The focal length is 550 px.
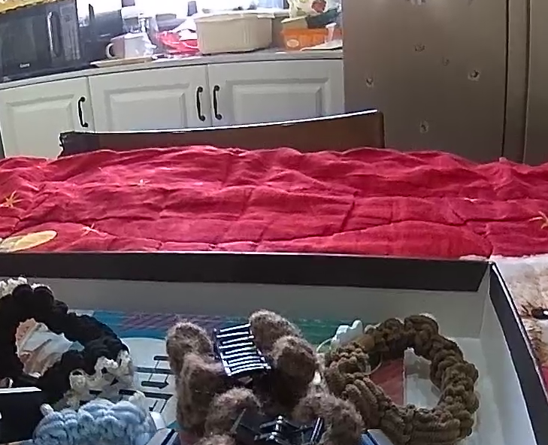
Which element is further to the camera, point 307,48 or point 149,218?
point 307,48

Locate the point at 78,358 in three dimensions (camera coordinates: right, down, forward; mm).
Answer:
(-78, 52, 208)

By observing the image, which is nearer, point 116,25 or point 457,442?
point 457,442

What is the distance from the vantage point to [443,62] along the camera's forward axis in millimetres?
1270

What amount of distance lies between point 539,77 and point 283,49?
90.1cm

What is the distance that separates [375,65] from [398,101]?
4.14 inches

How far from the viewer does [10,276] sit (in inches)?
11.56

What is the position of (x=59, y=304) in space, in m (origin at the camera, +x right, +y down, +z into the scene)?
(-0.097, 0.035, 0.237)

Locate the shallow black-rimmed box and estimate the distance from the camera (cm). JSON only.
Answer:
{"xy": [201, 267], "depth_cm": 27.3}

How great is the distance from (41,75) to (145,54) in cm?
40.3

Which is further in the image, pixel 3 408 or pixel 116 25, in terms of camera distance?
pixel 116 25

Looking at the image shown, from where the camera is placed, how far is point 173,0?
2.156 metres

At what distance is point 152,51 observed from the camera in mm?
1920

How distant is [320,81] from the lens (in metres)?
1.715

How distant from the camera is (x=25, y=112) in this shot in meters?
1.980

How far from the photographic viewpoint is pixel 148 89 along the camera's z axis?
6.059ft

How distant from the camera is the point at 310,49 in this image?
176.9 cm

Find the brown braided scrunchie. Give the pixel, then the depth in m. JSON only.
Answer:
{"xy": [404, 372], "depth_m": 0.225}

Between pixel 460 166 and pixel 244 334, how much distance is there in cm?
35.3
